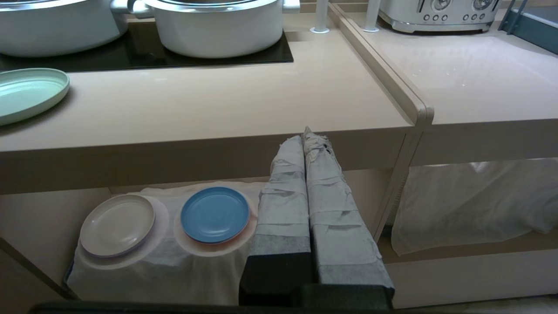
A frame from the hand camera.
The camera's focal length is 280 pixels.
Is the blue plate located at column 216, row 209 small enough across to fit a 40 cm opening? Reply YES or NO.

YES

